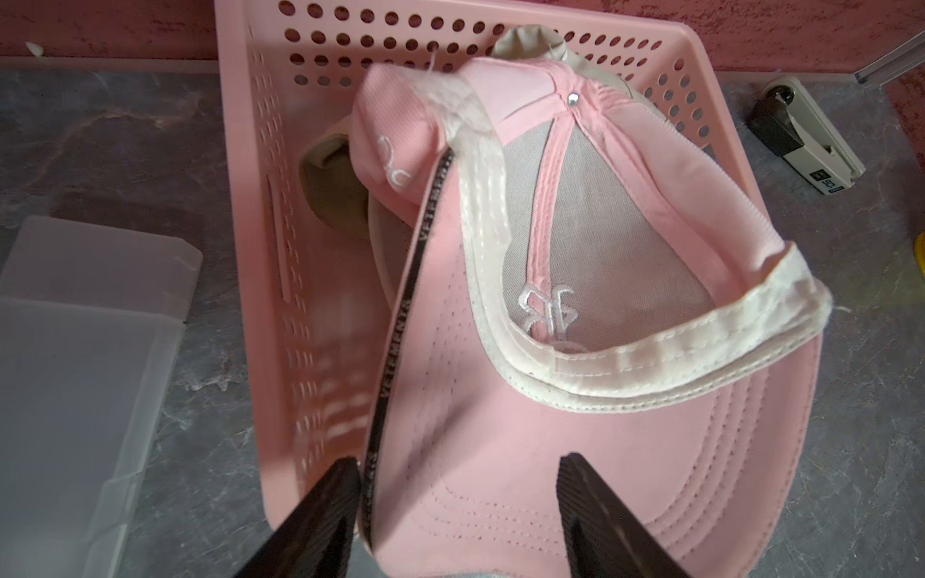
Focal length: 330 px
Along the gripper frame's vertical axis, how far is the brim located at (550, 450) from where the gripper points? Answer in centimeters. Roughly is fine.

It's 3 centimetres down.

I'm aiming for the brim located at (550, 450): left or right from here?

right

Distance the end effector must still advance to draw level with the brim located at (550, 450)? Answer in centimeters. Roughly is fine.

That'd be 3 centimetres.

